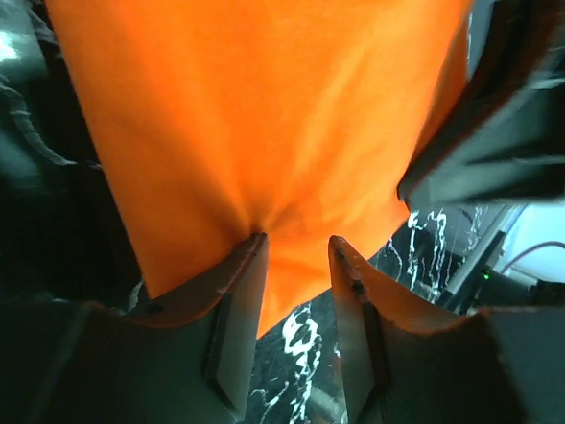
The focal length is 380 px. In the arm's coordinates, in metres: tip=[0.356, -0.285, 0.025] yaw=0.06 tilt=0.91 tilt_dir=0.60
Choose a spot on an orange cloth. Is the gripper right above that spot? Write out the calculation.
Orange cloth: at (255, 97)
Spot straight below the gripper: (274, 235)
Error right in the image ≈ -0.008 m
Error up in the image ≈ 0.058 m
Image right, in the arm's axes = (cos(yaw), sin(yaw)) = (cos(0.06), sin(0.06)) = (0.998, 0.060)
Image up, in the arm's axes = (-sin(yaw), cos(yaw)) = (-0.060, 0.998)
Move = error right * image right + error up * image up = -0.008 * (0.998, 0.060) + 0.058 * (-0.060, 0.998) = (-0.011, 0.057) m
Goal = tip + move = (0.356, -0.285) + (-0.011, 0.057) = (0.345, -0.228) m
Length of the move = sqrt((-0.011)^2 + 0.057^2) = 0.058 m
Lined up (within 0.02 m)? 0.058 >= 0.02, so no
